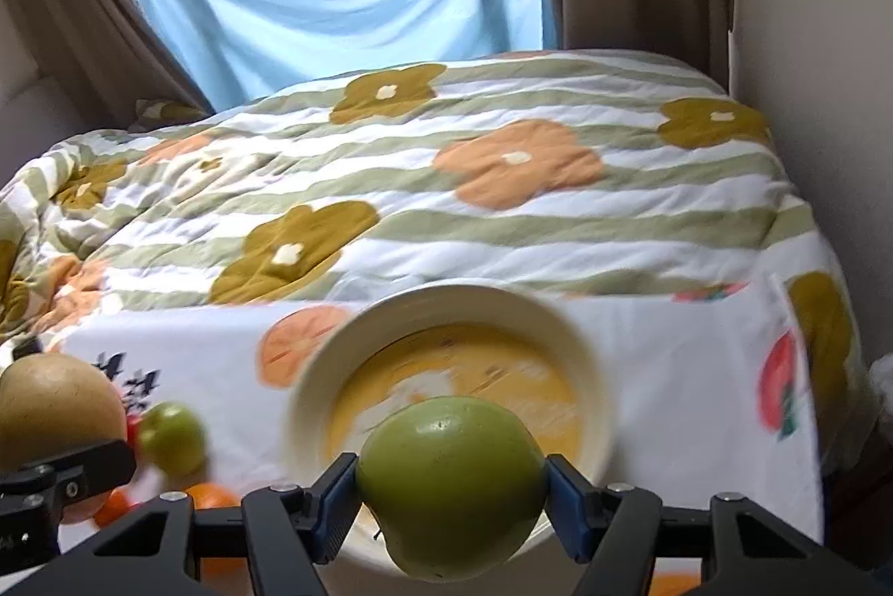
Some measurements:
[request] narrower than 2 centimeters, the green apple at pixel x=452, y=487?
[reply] nope
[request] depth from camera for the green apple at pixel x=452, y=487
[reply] The green apple at pixel x=452, y=487 has a depth from the camera of 11.2 centimeters.
